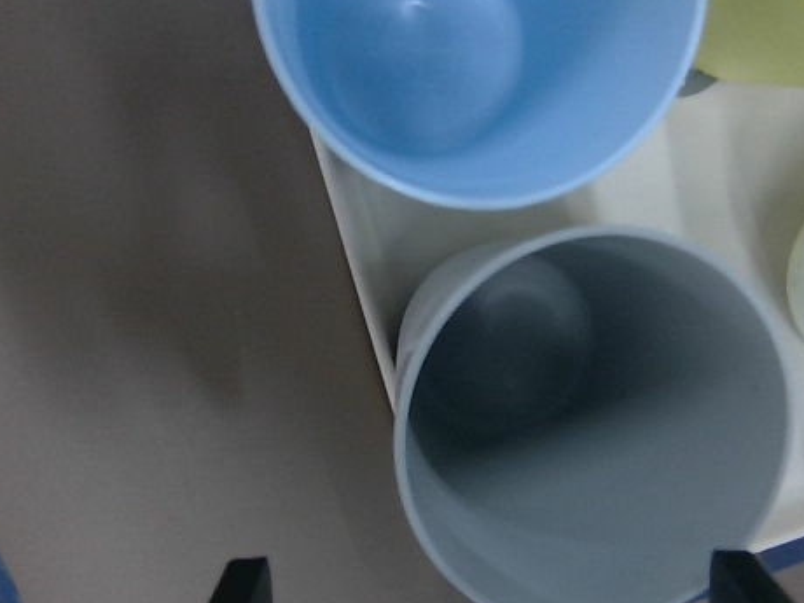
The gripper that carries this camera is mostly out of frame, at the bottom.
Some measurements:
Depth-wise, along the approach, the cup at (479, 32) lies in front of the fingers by 0.063 m.
